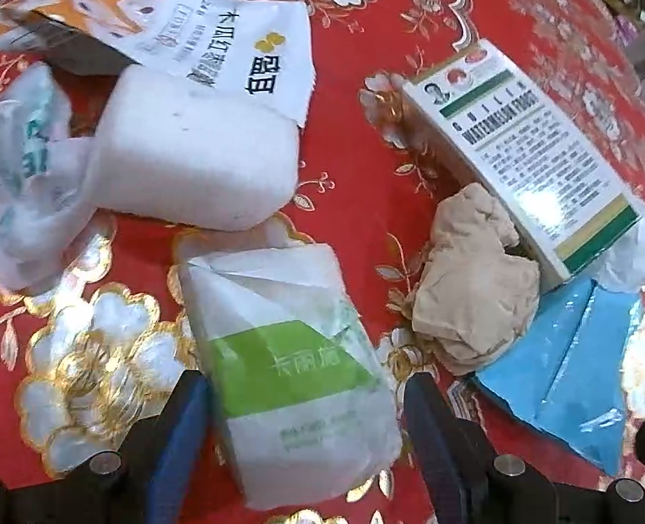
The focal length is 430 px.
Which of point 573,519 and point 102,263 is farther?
point 102,263

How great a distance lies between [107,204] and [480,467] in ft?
0.392

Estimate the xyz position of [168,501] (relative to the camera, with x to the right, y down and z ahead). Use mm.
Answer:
(-32, 50, 76)

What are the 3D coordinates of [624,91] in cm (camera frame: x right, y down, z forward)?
(30.2, -17.3, 32.9)

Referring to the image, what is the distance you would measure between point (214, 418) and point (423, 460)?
0.192 ft

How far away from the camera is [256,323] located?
0.380ft

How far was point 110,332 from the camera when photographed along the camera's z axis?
0.121 m

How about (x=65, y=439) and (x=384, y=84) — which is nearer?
(x=65, y=439)

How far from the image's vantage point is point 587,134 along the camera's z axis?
0.843 feet

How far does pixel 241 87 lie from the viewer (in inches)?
5.48

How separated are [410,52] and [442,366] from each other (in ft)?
0.540

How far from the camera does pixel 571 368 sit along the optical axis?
5.92 inches

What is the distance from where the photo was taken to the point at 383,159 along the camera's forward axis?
0.178 meters

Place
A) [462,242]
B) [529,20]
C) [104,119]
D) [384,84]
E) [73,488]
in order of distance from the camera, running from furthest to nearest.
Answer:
[529,20]
[384,84]
[462,242]
[104,119]
[73,488]

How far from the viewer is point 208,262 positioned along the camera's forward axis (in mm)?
121

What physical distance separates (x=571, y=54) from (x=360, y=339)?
1.121 feet

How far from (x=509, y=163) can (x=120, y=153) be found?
0.131 meters

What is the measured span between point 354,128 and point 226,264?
0.298 ft

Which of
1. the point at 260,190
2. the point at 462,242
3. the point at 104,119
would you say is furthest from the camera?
the point at 462,242

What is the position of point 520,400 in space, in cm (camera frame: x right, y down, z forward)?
(7.3, 5.0, 14.1)

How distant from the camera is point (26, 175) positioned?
0.335 feet

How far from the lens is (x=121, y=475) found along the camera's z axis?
0.228ft

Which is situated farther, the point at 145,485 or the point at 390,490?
the point at 390,490
